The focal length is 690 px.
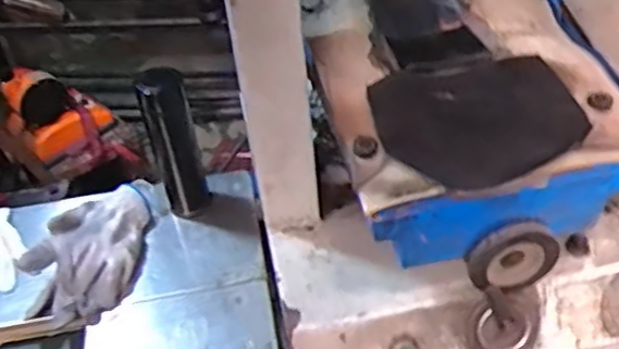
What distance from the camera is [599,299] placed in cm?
84.6

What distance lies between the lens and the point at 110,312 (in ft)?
3.107

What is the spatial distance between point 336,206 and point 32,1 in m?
1.236

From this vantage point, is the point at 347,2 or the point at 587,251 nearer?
the point at 587,251

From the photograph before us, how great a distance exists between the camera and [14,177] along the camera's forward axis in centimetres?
242.0

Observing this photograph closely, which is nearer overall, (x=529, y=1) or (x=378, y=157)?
(x=378, y=157)

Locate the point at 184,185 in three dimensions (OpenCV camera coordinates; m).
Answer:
(-0.199, 0.017, 1.094)

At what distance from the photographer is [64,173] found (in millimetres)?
2036

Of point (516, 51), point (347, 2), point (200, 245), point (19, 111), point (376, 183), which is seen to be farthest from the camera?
point (19, 111)

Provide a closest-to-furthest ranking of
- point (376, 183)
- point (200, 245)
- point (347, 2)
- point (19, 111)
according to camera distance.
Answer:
point (376, 183)
point (347, 2)
point (200, 245)
point (19, 111)

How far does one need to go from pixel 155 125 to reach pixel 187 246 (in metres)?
0.189

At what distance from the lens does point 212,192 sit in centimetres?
110.5

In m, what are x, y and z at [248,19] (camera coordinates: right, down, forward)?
(-0.068, -0.172, 0.761)

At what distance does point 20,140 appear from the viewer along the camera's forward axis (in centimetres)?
202.5

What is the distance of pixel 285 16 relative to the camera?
29.55 inches

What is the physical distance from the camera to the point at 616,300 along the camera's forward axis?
0.848 meters

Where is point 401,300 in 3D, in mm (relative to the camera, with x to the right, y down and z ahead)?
(111, 151, 821)

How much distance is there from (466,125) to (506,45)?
147 millimetres

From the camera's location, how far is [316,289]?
842 millimetres

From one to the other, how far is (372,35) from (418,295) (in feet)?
1.061

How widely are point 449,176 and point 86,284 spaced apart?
54.1 centimetres

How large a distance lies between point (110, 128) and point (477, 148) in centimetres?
161.8

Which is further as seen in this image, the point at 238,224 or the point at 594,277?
the point at 238,224
